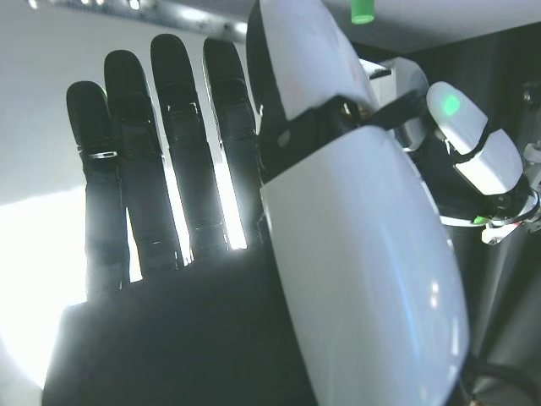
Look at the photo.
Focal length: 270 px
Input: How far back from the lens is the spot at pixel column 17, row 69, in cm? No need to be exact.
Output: 23 cm
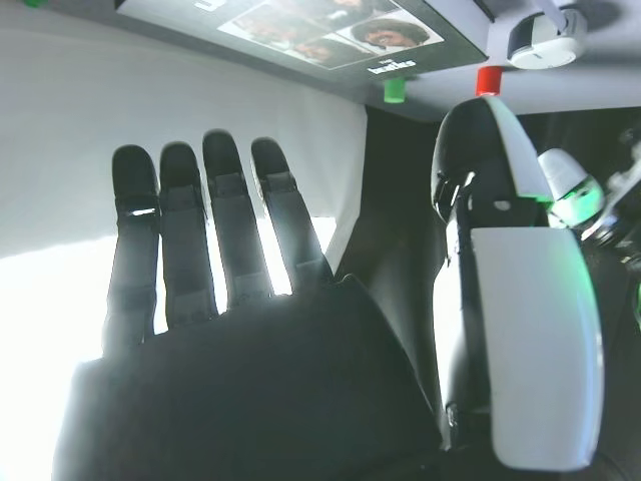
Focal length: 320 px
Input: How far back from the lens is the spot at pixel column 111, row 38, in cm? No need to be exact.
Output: 28 cm
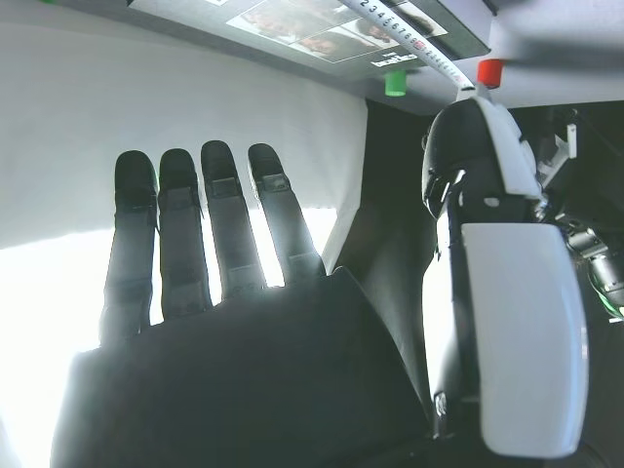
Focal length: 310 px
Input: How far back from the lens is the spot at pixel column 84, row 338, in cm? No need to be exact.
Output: 31 cm
